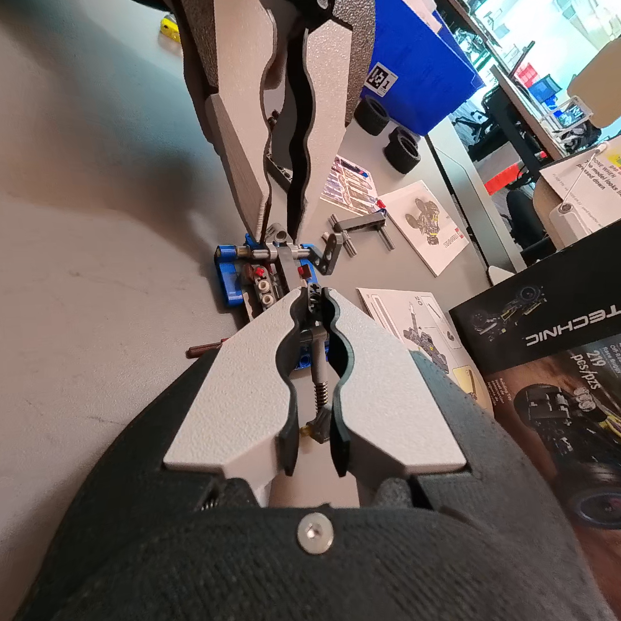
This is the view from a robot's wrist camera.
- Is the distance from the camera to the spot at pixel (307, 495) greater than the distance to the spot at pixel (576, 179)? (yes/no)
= No.
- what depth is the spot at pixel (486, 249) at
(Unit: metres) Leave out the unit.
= 0.449
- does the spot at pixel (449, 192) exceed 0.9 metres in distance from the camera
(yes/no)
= No.
